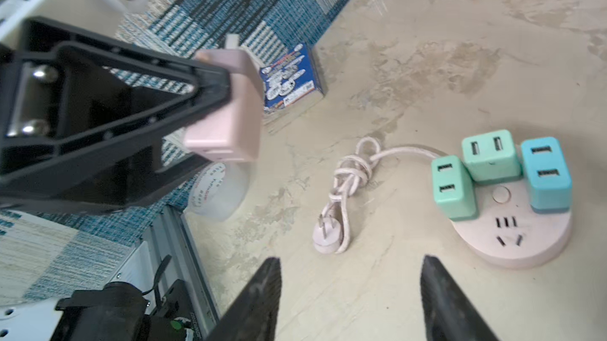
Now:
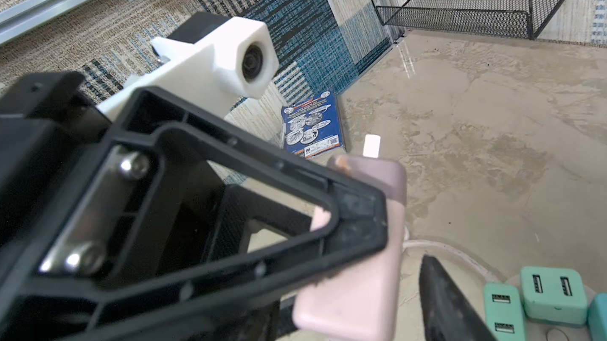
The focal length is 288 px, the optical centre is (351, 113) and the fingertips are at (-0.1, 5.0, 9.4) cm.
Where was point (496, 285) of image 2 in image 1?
[441, 158]
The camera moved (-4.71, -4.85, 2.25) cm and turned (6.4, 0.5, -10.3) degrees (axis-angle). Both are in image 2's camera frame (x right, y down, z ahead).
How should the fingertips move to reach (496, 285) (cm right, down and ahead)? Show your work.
Match in image 1: (441, 158)
Lens distortion: small, but non-square pixels can throw off triangulation
Depth by eye ~ 22.6 cm
Right of the camera ~ 11.4 cm
Down from the camera ~ 12.7 cm
From the fingertips = (right, down, depth) - fingertips = (11.4, 12.7, 22.6) - (-0.1, 5.0, 9.4) = (11.5, 7.7, 13.2) cm
Would closing now pinch that exact spot? no
